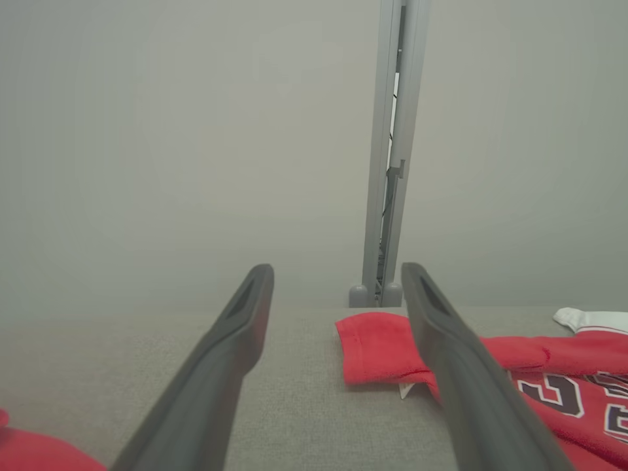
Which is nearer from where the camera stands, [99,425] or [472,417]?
[472,417]

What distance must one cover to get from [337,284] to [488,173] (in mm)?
362

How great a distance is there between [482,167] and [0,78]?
2.662 ft

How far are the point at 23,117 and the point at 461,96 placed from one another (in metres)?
0.722

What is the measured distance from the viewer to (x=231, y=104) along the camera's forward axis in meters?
0.539

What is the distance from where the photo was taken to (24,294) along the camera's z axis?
69.1cm

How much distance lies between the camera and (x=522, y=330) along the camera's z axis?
337mm

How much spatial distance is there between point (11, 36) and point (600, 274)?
1152mm

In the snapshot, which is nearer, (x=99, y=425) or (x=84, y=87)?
(x=99, y=425)

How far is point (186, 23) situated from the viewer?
0.497 metres

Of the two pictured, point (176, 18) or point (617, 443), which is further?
point (176, 18)

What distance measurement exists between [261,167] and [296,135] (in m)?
0.081

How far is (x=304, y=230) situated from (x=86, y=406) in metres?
0.422

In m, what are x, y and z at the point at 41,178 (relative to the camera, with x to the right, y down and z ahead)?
(-0.476, -0.099, 0.593)

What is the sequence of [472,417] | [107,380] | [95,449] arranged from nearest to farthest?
[472,417], [95,449], [107,380]

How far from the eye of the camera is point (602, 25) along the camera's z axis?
1.534 feet

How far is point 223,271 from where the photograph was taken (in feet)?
2.156

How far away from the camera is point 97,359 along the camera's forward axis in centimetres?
31.4

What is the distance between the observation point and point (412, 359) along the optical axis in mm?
253

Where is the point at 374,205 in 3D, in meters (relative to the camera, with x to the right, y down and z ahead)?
(0.114, -0.057, 0.601)

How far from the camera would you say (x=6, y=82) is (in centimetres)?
53.2

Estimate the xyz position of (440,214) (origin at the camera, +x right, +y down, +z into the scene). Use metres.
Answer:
(0.245, -0.040, 0.608)

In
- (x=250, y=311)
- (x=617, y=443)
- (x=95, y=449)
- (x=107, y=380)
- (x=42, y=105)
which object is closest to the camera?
(x=250, y=311)
